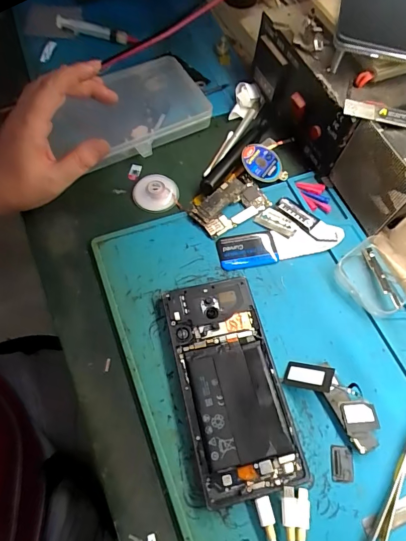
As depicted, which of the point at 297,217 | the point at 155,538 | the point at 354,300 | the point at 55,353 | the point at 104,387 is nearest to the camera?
the point at 155,538

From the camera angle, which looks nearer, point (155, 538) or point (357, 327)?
point (155, 538)

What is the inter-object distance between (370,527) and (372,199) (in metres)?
0.264

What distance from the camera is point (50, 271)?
13.52 inches

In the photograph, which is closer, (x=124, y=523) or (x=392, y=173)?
(x=124, y=523)

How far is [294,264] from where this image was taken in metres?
0.345

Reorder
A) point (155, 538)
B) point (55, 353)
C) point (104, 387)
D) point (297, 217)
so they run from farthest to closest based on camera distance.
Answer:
point (55, 353)
point (297, 217)
point (104, 387)
point (155, 538)

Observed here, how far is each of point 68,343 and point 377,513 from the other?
0.263 m

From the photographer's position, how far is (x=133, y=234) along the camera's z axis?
35.4cm

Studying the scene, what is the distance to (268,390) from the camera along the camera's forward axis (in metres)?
0.289

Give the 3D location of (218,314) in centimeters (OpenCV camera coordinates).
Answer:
(1.3, 3.7, 31.4)

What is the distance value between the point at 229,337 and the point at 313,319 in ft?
0.255

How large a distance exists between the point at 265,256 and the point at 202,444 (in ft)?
0.553

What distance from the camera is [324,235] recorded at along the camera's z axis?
35.5cm

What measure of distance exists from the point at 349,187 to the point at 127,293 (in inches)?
9.27

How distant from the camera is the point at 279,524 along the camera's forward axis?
0.819 feet

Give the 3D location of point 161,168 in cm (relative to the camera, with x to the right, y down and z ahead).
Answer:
(-4.4, -10.7, 39.3)

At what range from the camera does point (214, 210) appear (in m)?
0.357

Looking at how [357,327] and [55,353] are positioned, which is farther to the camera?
[55,353]

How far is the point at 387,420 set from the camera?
11.28 inches

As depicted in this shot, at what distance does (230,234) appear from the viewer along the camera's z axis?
0.354 metres

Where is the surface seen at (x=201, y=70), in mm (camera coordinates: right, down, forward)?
(-2, -244, 456)

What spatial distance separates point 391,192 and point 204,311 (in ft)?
0.654
